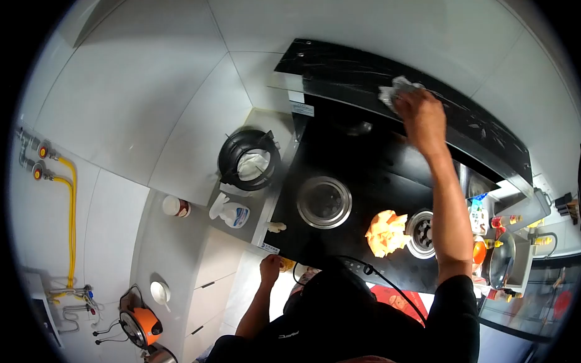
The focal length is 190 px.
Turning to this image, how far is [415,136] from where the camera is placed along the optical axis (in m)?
0.28

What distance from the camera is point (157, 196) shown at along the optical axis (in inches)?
32.90

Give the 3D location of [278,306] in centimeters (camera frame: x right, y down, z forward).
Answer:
(-5.3, 49.4, 64.2)

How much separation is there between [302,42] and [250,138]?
47.4 cm

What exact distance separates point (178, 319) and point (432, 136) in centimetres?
132.3

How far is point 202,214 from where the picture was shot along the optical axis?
828 millimetres

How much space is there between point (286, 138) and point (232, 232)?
0.48m

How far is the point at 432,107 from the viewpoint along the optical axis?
0.24 metres

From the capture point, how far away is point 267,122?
890mm

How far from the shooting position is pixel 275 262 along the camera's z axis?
65.3 centimetres

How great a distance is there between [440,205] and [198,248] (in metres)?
0.93

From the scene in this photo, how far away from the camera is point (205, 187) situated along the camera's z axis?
73.6 centimetres

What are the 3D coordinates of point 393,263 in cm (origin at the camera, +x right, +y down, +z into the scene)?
(43.7, 35.0, 67.3)

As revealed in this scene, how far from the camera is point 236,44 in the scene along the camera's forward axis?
53.4cm

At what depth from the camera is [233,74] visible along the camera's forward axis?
639 mm

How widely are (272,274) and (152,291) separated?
2.484 ft

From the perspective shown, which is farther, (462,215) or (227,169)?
(227,169)

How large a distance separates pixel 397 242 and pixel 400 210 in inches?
8.82

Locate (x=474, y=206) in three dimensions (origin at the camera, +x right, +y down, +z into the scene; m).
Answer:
(0.940, 0.120, 0.627)
